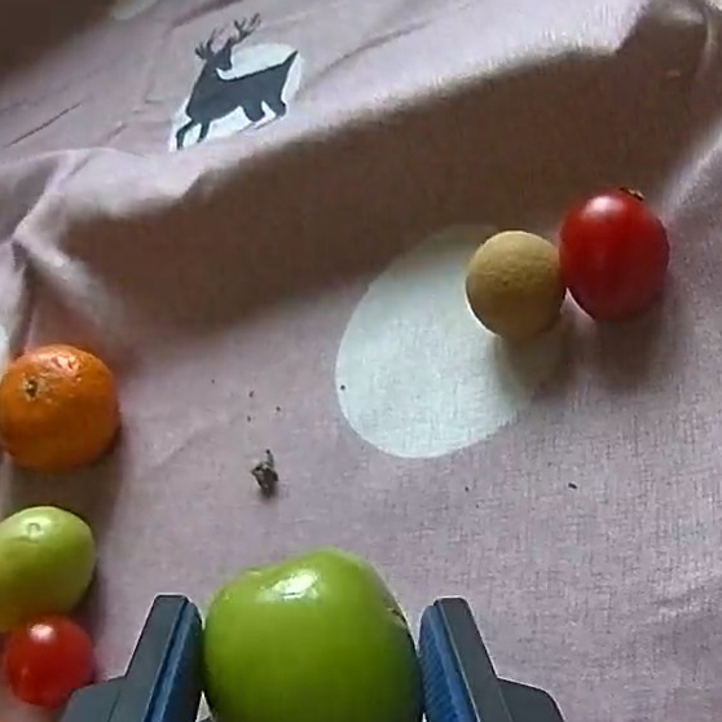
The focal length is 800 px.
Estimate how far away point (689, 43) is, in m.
0.17
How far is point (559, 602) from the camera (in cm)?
16.3
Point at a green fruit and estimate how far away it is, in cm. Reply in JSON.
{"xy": [35, 566], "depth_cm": 22.1}
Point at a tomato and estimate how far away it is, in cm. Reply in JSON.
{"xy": [611, 238], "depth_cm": 17.0}
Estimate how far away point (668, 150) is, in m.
0.19
